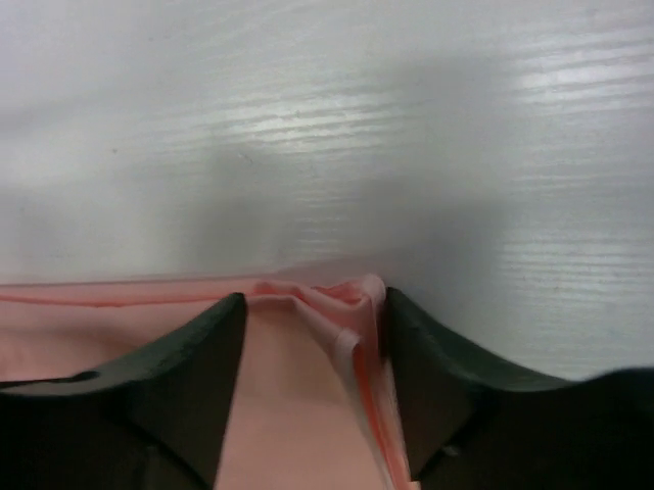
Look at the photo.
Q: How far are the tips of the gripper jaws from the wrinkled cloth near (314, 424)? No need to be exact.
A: My estimate: 5 centimeters.
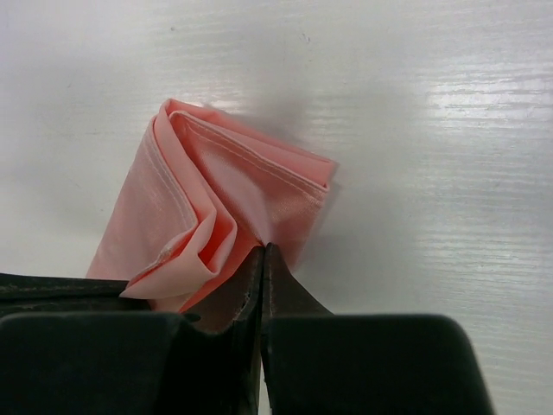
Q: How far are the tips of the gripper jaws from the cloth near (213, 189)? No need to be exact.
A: My estimate: 4 centimeters.
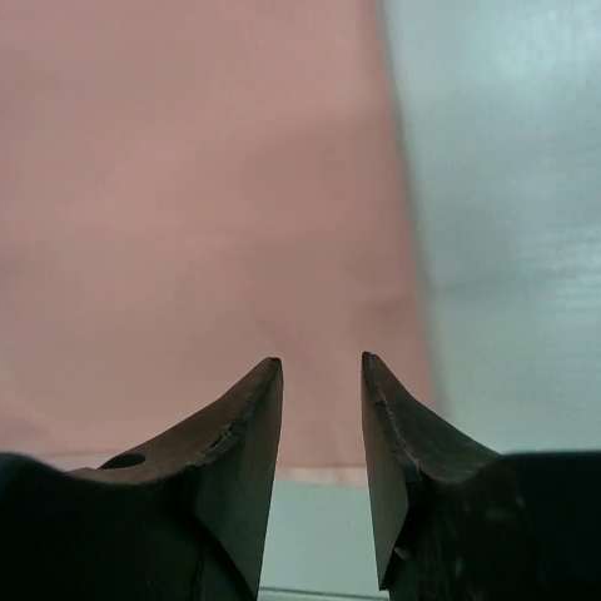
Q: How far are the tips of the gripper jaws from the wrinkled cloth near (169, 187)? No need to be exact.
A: My estimate: 11 centimeters.
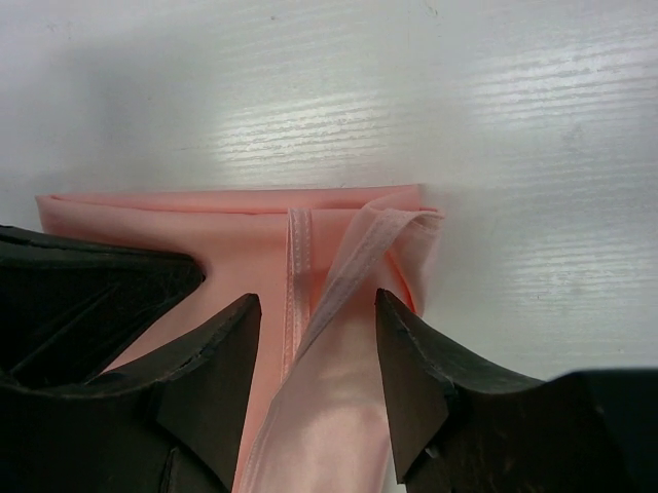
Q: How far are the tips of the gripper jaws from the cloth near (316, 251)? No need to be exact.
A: My estimate: 3 centimeters.
